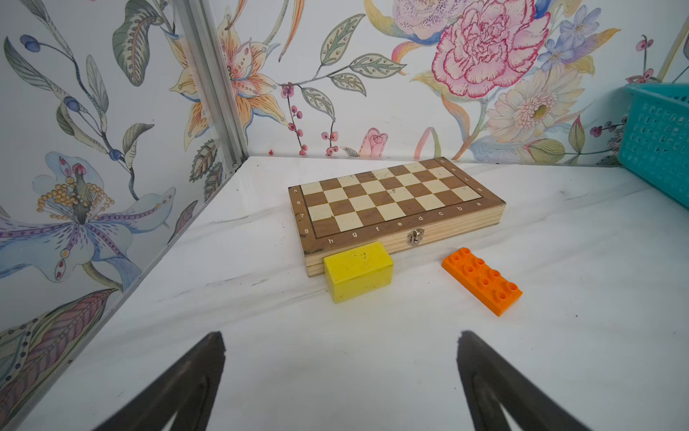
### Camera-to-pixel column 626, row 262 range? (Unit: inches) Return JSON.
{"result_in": 10}

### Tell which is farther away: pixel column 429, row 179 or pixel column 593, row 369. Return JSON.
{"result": "pixel column 429, row 179"}

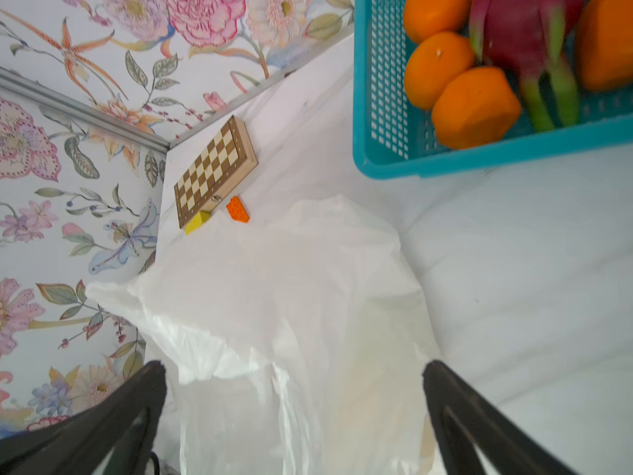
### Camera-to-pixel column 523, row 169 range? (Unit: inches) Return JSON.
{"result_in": 11}

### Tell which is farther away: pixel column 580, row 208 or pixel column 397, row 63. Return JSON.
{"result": "pixel column 397, row 63"}

